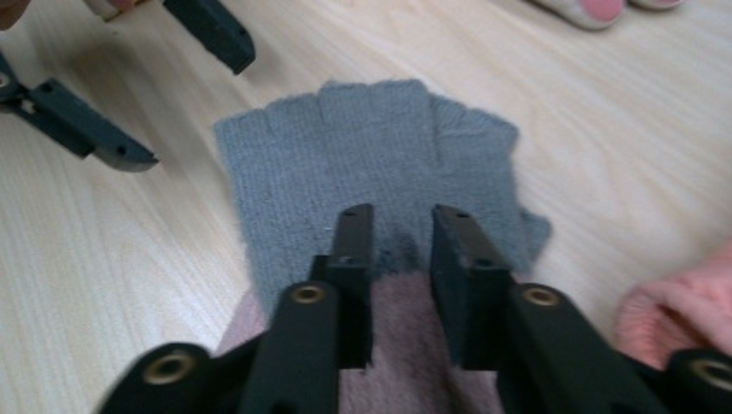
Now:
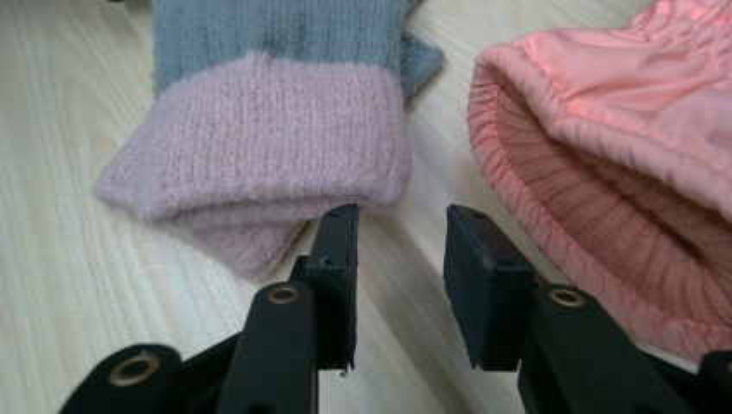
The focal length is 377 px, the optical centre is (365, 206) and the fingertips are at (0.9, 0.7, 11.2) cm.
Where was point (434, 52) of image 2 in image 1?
[542, 224]
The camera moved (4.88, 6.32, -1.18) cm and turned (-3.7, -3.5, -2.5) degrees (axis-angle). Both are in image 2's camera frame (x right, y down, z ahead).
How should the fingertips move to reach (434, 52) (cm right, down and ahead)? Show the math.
In image 1: (542, 224)
Lens distortion: small
Without the rotation = (542, 224) rotated by (3.7, 3.5, 2.5) degrees = (570, 208)
Disparity in y = 208 − 52 = 156 px
Pixels from centre = 208 − 206 = 2 px
Depth = (focal length × move down − pixels from centre × move ahead) / disparity = (377 × 6.32 − 2 × (-1.18)) / 156 = (2382.64 − (-2.36)) / 156 = 2385 / 156 = 15.3 cm
Right of the camera = (x − centre x) × depth / focal length = (434 − 365) × 15.3 / 377 = 2.8 cm
Down from the camera = (y − centre y) × depth / focal length = (52 − 206) × 15.3 / 377 = -6.2 cm
Offset = (right, down, depth) − fingertips = (2.8, -6.2, 15.3) − (0.9, 0.7, 11.2) = (1.9, -6.9, 4.1) cm
Would the fingertips close on that exact spot? no
